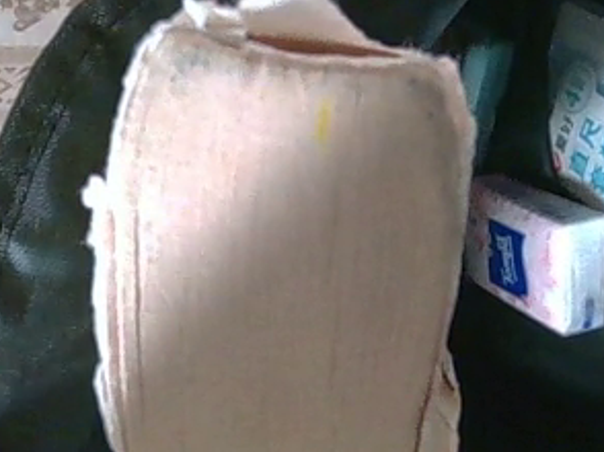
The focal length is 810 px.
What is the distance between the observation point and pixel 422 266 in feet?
0.189

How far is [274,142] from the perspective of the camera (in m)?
0.056

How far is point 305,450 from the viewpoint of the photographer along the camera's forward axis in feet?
0.201

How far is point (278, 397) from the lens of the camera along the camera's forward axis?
6.0cm

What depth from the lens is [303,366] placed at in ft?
0.196

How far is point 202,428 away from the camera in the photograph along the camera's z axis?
6.1 centimetres

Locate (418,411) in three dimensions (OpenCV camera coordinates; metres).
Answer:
(0.009, 0.014, 0.060)

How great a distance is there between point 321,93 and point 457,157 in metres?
0.010

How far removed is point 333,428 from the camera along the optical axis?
61 mm

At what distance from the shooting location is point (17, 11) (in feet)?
2.225

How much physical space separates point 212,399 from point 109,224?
1.5 centimetres

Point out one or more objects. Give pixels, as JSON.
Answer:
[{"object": "small white packet", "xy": [541, 255]}]

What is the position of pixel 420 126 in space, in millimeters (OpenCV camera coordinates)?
(8, -7, 55)
